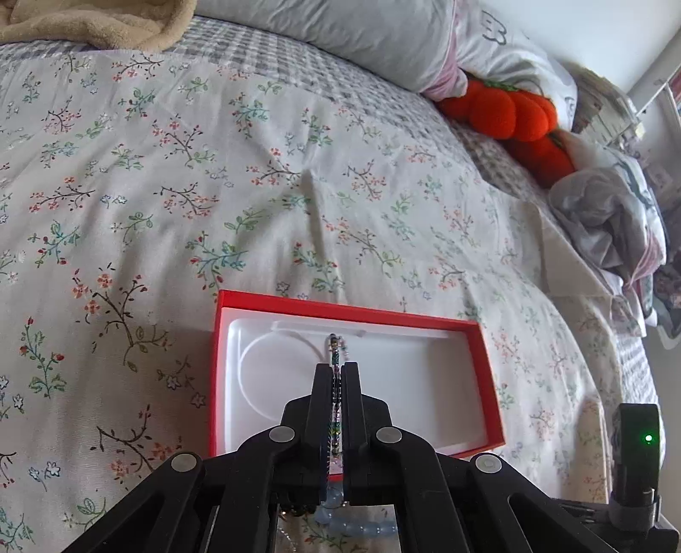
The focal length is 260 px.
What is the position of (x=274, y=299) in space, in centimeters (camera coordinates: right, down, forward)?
(-3.4, 0.7, 15.8)

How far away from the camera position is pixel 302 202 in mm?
292

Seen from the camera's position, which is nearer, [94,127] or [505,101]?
[94,127]

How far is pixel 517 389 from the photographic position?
0.943ft

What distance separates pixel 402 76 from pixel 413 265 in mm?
486

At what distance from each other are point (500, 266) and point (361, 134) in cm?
27.5

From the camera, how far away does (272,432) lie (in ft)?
0.254

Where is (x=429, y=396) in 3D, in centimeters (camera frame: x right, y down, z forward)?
(5.7, 7.1, 18.9)

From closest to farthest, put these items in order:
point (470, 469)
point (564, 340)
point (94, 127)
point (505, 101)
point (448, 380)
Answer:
point (470, 469)
point (448, 380)
point (94, 127)
point (564, 340)
point (505, 101)

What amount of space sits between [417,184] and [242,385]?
0.340 meters

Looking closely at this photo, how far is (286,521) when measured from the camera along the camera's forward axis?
0.147 meters

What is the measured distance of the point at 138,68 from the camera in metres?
0.230

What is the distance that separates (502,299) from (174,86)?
457 mm

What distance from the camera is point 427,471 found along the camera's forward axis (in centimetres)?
6.5

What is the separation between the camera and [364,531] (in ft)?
0.515

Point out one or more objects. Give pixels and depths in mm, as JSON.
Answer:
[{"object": "open red box", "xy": [485, 362], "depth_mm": 200}, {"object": "pillow", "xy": [362, 38], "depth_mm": 461}, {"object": "orange plush", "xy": [510, 111], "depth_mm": 592}]

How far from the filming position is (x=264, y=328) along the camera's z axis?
166mm

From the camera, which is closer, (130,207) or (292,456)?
(292,456)
